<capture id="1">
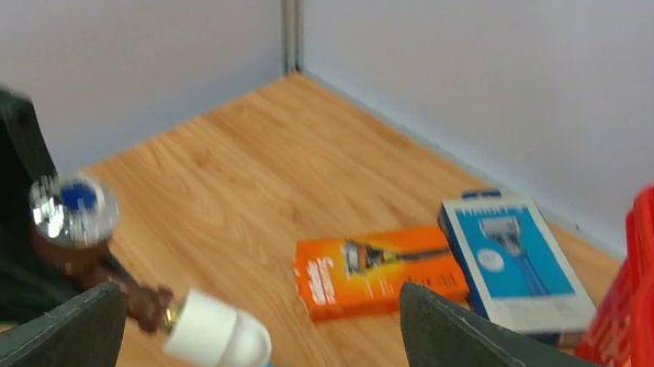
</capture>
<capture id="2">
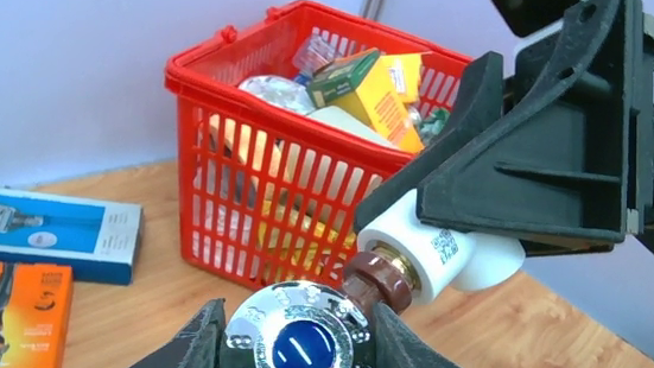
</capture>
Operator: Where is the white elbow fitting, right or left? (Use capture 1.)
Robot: Left.
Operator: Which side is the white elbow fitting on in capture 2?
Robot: Right.
